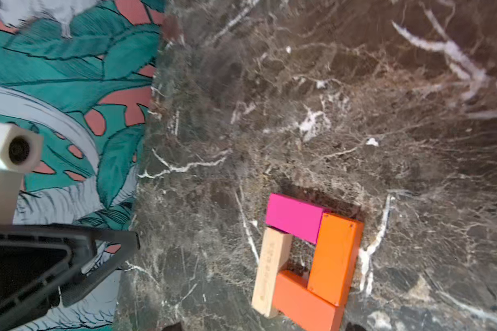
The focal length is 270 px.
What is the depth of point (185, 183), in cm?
40.8
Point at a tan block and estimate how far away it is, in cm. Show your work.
Position in the image: (275, 247)
Endpoints: (262, 314), (279, 231)
Size in the image = sqrt((279 - 262)^2 + (314 - 231)^2) = 85 px
Actual size: about 7.5 cm
Depth = focal length * actual size / size in the image = 270 * 7.5 / 85 = 23.8 cm
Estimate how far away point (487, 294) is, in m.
0.155
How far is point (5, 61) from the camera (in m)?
0.431
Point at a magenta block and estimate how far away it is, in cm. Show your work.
Position in the image: (294, 215)
Endpoints: (288, 232), (299, 200)
Size in the image = sqrt((299 - 288)^2 + (232 - 200)^2) = 34 px
Actual size: about 2.9 cm
Depth = focal length * actual size / size in the image = 270 * 2.9 / 34 = 23.0 cm
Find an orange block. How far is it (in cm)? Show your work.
Position in the image: (340, 235)
Endpoints: (326, 300), (344, 218)
Size in the image = sqrt((344 - 326)^2 + (300 - 218)^2) = 84 px
Actual size: about 6.1 cm
Depth = focal length * actual size / size in the image = 270 * 6.1 / 84 = 19.6 cm
